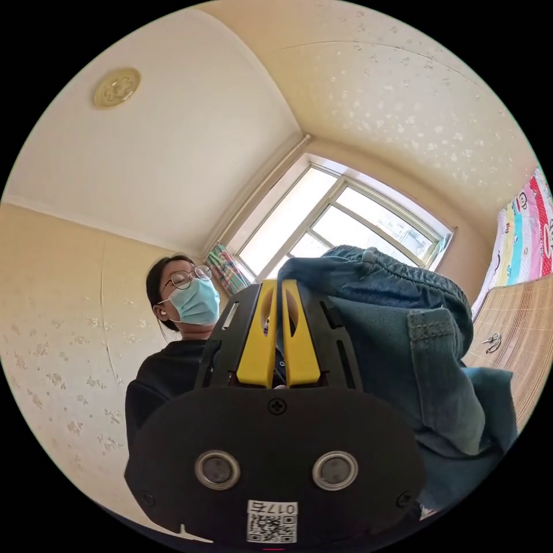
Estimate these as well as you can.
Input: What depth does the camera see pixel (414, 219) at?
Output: Approx. 1.33 metres
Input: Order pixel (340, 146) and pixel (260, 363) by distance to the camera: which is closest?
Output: Pixel (260, 363)
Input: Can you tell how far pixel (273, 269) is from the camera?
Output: Approx. 2.12 metres
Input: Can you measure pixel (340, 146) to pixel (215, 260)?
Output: Approx. 2.35 metres
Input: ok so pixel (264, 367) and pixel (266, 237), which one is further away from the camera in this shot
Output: Pixel (266, 237)
